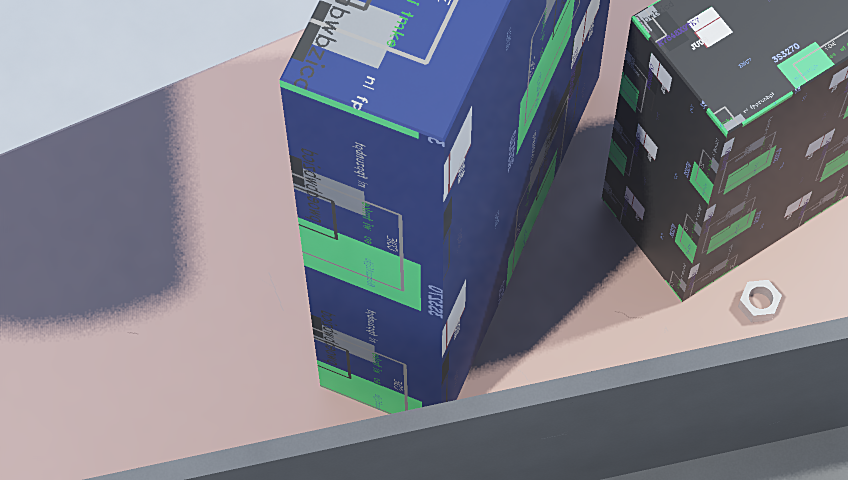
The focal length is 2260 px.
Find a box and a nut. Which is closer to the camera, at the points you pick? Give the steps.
Box: at (425, 174), depth ≈ 74.0 cm
Nut: at (764, 290), depth ≈ 99.7 cm
Depths: 74.0 < 99.7
Closer to the camera: box
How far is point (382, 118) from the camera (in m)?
0.716
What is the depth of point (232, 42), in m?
2.093
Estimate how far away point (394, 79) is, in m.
0.720
